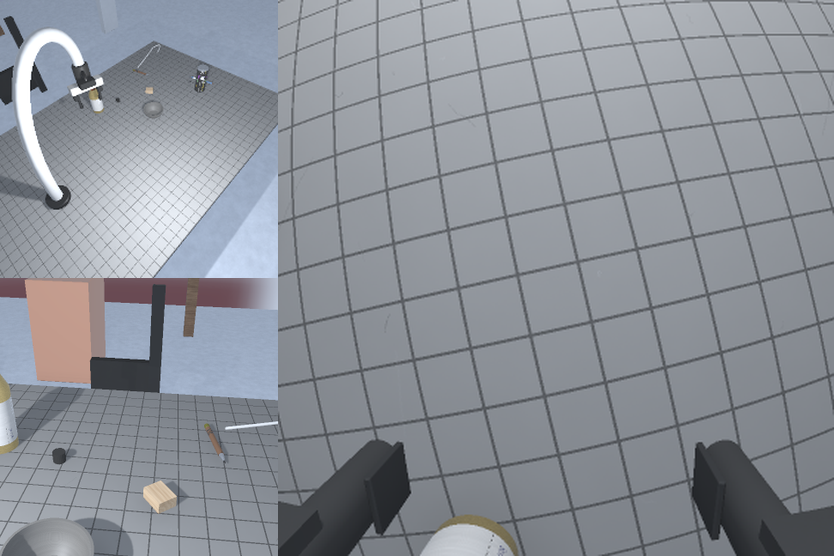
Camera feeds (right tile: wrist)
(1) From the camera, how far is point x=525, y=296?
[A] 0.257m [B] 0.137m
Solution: A
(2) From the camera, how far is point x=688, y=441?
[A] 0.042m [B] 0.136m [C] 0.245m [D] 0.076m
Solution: C
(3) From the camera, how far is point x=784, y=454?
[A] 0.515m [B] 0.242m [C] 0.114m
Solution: B
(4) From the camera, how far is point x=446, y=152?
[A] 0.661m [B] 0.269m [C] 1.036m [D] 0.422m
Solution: B
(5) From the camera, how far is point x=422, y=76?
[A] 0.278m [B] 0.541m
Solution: A
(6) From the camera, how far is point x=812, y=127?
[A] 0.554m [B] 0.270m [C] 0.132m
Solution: B
